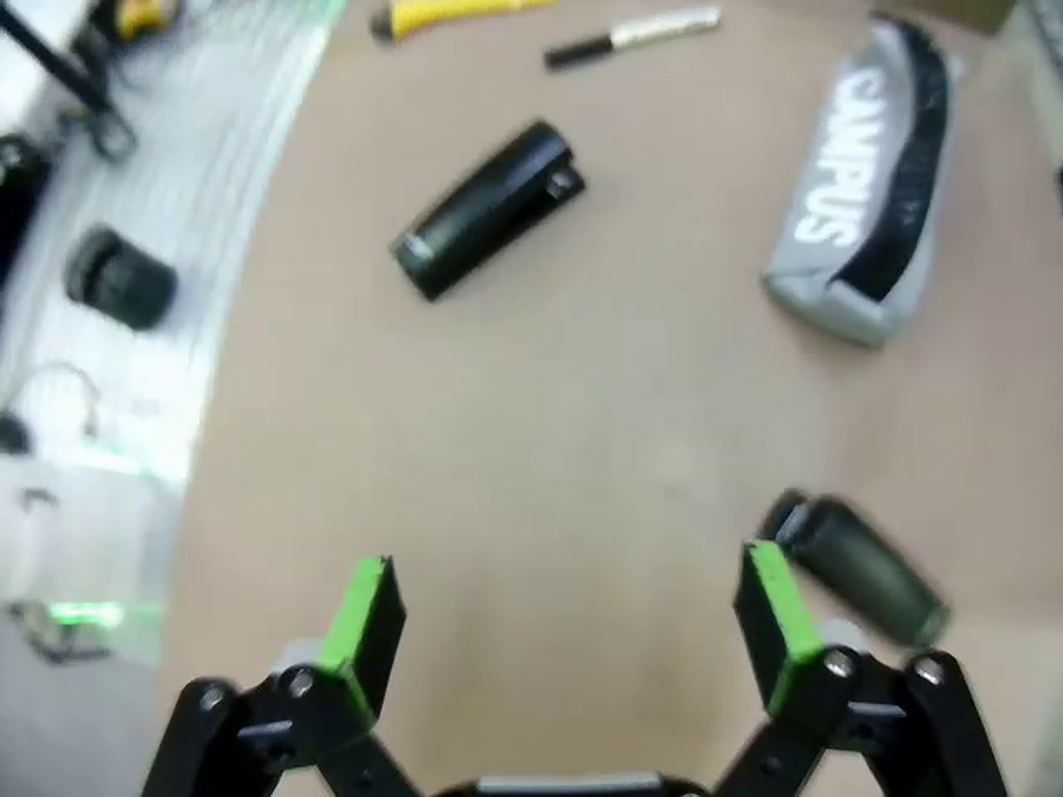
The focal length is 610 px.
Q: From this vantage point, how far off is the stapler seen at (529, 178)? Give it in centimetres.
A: about 31.3 cm
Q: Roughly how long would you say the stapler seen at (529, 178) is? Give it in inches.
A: about 4.4 in
